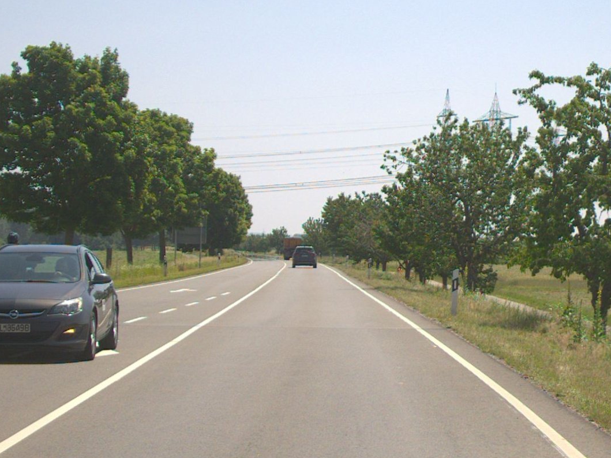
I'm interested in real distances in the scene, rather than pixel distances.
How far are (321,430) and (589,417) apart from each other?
2.88 meters

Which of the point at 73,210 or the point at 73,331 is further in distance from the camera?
the point at 73,210

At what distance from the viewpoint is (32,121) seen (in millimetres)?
77043

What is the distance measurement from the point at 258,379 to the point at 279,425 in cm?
564

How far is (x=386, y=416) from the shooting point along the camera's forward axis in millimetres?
17542

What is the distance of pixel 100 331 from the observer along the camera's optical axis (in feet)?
85.2

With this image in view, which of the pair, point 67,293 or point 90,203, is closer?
point 67,293

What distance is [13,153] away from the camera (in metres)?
79.2

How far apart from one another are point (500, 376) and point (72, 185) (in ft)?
186

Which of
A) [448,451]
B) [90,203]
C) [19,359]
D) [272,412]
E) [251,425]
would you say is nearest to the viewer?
[448,451]

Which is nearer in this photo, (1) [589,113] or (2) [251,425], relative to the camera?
(2) [251,425]

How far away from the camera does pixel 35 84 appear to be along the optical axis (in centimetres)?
7874

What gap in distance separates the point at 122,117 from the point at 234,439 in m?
65.7

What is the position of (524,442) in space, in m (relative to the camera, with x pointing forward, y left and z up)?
(15.17, -1.68, -1.64)

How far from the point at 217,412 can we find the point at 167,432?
76.8 inches

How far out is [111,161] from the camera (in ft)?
264

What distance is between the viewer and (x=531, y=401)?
19366 mm

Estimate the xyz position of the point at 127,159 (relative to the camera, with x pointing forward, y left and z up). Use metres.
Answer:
(78.33, 7.02, 2.71)

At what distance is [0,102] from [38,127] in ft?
10.6

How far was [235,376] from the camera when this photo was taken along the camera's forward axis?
22.5 metres

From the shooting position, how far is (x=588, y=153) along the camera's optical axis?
134 feet

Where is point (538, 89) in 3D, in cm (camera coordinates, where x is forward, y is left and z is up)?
(4067, -480, 287)

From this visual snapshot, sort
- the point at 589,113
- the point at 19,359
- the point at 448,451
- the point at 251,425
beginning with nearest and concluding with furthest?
the point at 448,451, the point at 251,425, the point at 19,359, the point at 589,113
